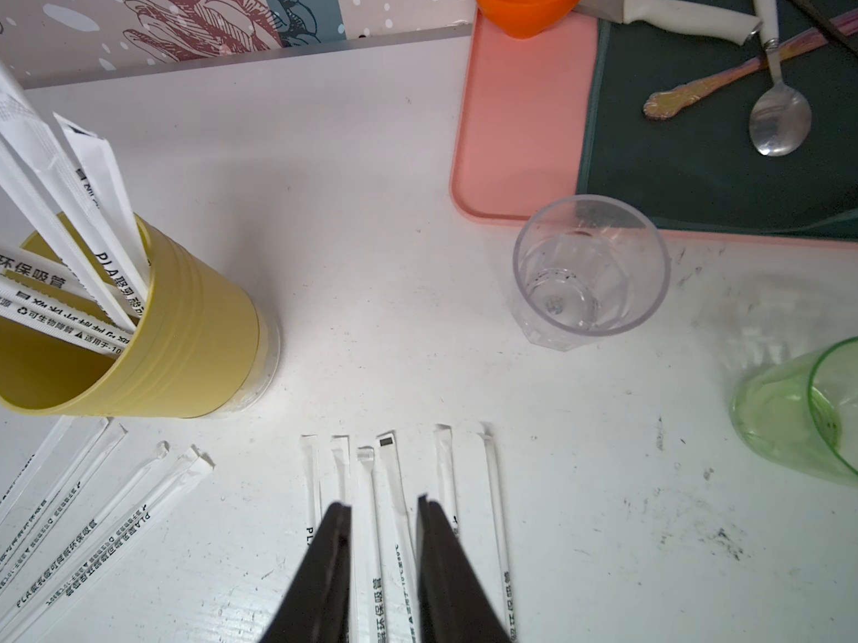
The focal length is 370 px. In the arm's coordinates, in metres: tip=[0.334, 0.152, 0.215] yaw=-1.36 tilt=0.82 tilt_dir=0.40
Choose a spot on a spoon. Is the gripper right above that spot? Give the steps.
Spoon: at (780, 117)
Spot straight below the gripper: (433, 472)
Error right in the picture ≈ 0.283 m
Error up in the picture ≈ 0.248 m
Picture right, in the arm's axes = (cos(yaw), sin(yaw)) = (cos(-1.36), sin(-1.36)) = (0.209, -0.978)
Picture up, in the arm's axes = (-sin(yaw), cos(yaw)) = (0.978, 0.209)
Move = error right × picture right + error up × picture up = 0.283 × (0.209, -0.978) + 0.248 × (0.978, 0.209) = (0.302, -0.225) m
Target = tip + move = (0.334, 0.152) + (0.302, -0.225) = (0.636, -0.073) m
Distance to move = √(0.302² + (-0.225)²) = 0.377 m
Lined up (within 0.02 m)? 0.377 ≥ 0.02, so no
